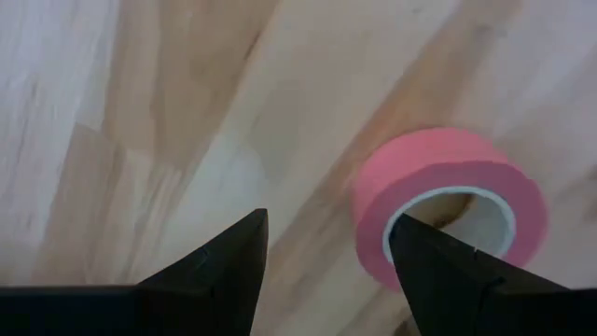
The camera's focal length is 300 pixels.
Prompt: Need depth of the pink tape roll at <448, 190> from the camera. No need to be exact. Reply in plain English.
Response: The camera is 9 centimeters from the pink tape roll at <448, 190>.

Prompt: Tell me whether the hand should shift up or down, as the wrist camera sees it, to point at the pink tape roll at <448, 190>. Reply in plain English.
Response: Up from the camera's view.

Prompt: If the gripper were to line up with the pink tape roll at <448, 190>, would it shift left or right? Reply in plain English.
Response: Should be right.

